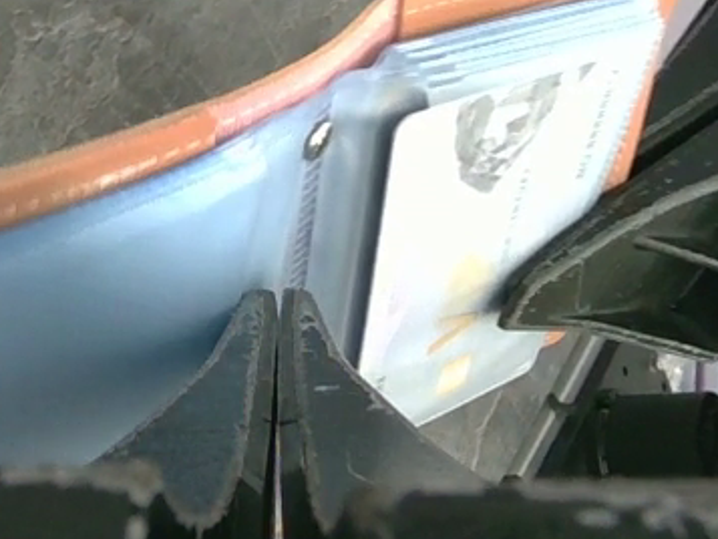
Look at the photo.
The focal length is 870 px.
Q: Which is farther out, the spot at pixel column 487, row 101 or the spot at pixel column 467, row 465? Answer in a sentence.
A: For the spot at pixel column 487, row 101 versus the spot at pixel column 467, row 465, the deeper object is the spot at pixel column 467, row 465.
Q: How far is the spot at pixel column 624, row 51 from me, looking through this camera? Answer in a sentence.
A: The spot at pixel column 624, row 51 has a depth from the camera of 6.0 inches.
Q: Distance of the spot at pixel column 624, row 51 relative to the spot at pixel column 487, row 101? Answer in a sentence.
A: Going straight from the spot at pixel column 487, row 101 to the spot at pixel column 624, row 51 covers 1.2 inches.
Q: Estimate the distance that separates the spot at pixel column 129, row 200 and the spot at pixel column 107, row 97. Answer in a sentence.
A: The distance of the spot at pixel column 129, row 200 from the spot at pixel column 107, row 97 is about 7.4 inches.
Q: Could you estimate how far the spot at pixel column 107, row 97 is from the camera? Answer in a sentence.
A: The spot at pixel column 107, row 97 is at a depth of 11.1 inches.
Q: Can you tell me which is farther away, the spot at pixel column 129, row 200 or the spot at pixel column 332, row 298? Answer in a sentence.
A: When the spot at pixel column 129, row 200 and the spot at pixel column 332, row 298 are compared by camera distance, the farther is the spot at pixel column 332, row 298.
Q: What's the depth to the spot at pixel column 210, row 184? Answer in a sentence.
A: The camera depth at the spot at pixel column 210, row 184 is 4.6 inches.
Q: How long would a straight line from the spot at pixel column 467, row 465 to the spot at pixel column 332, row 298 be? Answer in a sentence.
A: Measured in 3D, the distance from the spot at pixel column 467, row 465 to the spot at pixel column 332, row 298 is 11.0 inches.
